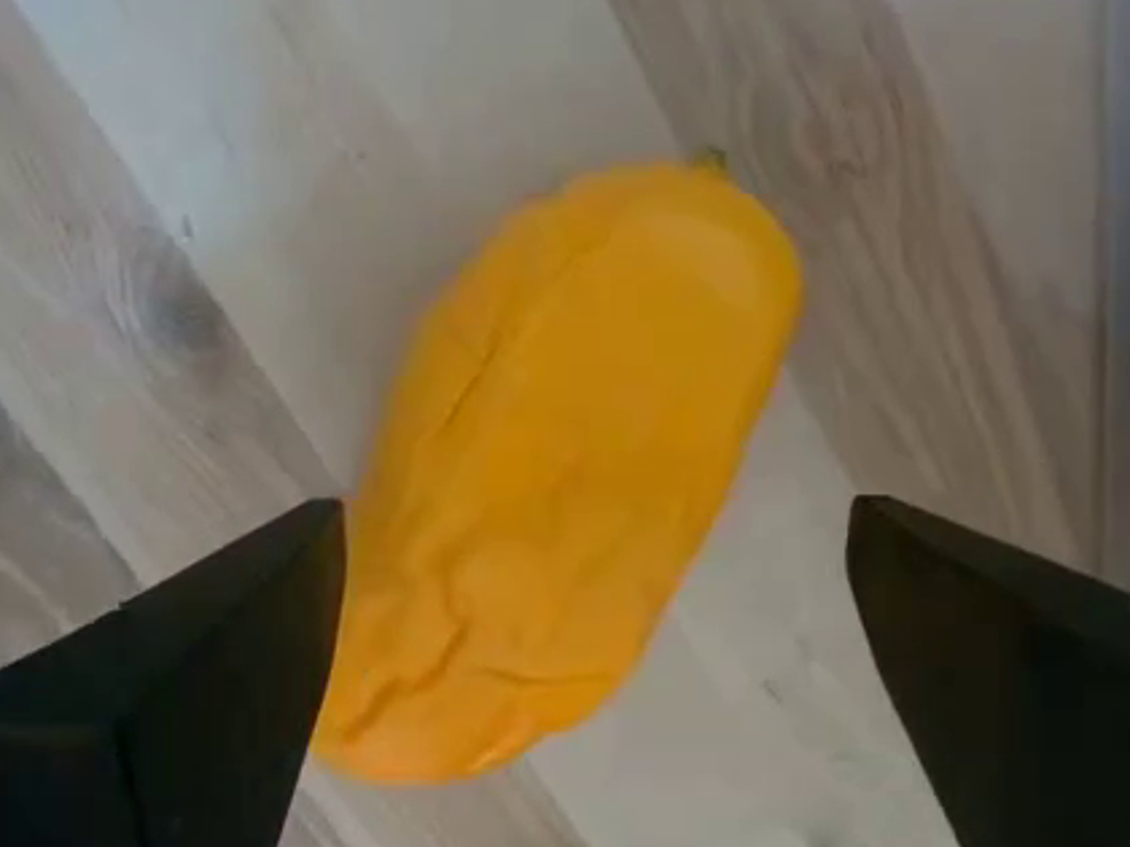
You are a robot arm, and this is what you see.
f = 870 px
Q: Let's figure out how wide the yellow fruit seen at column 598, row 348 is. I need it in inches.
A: roughly 2.1 inches
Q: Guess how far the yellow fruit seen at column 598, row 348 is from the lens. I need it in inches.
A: roughly 5.1 inches
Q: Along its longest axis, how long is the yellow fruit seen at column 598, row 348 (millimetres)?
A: roughly 109 millimetres
